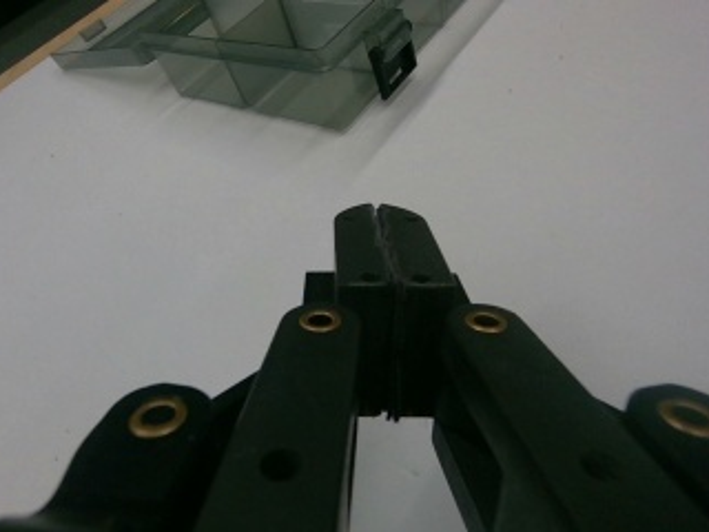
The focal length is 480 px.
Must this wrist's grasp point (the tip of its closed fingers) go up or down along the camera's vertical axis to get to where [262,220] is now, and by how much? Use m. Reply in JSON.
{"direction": "up", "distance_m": 0.021}

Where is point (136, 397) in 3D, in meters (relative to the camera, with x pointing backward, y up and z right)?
(-0.063, -0.018, -0.029)

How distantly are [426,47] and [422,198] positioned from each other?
4.42 inches

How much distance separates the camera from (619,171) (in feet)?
0.568

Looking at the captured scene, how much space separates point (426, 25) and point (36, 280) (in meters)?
0.225

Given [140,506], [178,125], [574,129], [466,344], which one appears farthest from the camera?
[178,125]

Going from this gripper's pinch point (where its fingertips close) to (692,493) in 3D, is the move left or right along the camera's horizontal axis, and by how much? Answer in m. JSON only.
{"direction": "right", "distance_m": 0.029}

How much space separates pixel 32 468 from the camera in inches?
5.98

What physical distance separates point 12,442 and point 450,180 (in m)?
0.183

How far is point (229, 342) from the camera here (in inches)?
6.53

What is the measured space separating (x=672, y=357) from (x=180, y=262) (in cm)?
17.3

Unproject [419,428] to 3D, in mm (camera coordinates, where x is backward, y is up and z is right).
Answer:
(-133, -45, 18)

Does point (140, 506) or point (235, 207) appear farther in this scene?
point (235, 207)

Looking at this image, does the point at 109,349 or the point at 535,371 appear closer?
the point at 535,371

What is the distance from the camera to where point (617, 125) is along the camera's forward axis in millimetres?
188

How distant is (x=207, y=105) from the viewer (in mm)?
271

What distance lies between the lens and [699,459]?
0.179 feet

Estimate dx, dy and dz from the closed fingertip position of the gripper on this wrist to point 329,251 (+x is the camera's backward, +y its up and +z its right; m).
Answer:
(-0.070, 0.007, -0.017)

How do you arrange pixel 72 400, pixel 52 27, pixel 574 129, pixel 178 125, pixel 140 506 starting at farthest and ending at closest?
pixel 52 27 → pixel 178 125 → pixel 574 129 → pixel 72 400 → pixel 140 506

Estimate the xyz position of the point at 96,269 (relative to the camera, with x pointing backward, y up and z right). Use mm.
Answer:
(-207, -1, -113)

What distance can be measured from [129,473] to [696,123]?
0.211 meters

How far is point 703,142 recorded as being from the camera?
172mm

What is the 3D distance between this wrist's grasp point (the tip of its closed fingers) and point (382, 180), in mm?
95

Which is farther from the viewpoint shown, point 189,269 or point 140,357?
point 189,269

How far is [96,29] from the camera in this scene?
0.363 meters

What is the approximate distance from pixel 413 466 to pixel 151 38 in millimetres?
241

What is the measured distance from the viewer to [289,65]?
0.657 feet
